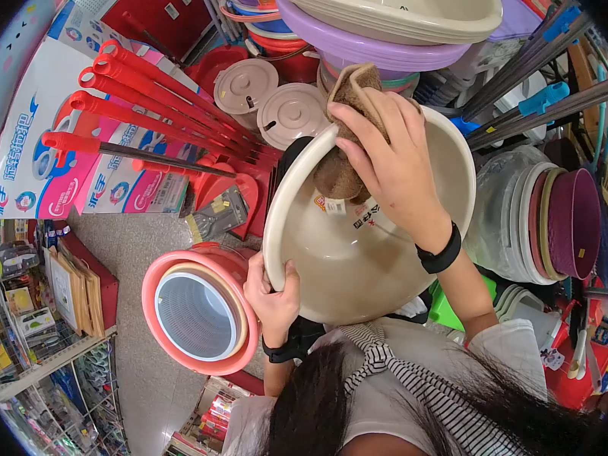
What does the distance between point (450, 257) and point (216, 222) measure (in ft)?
2.726

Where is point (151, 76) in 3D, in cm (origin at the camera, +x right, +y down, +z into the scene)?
(-24.1, -24.0, 24.9)

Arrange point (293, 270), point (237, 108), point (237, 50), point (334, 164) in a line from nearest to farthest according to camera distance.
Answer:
1. point (334, 164)
2. point (293, 270)
3. point (237, 108)
4. point (237, 50)

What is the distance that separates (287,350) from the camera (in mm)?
302

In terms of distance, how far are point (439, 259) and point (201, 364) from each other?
605mm

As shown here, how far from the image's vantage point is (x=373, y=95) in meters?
0.164

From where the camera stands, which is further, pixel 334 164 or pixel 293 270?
pixel 293 270

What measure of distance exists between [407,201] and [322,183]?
0.355 ft

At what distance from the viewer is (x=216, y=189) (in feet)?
2.817

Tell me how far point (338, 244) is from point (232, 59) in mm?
880

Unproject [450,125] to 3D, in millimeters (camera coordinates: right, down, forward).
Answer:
(180, -125, 225)

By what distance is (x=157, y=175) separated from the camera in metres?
0.628

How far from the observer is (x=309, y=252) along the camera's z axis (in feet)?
1.369

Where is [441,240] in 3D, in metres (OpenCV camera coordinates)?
(0.142, 0.013, 0.210)

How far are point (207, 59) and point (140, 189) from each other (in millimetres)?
618

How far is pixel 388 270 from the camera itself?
0.429 metres

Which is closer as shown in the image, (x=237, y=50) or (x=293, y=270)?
(x=293, y=270)

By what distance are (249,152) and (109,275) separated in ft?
3.404

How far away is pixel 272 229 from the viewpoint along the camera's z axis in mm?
238

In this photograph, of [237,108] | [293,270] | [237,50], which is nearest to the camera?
[293,270]

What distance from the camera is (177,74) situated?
0.423 meters

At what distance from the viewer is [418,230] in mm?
209

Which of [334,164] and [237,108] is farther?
[237,108]
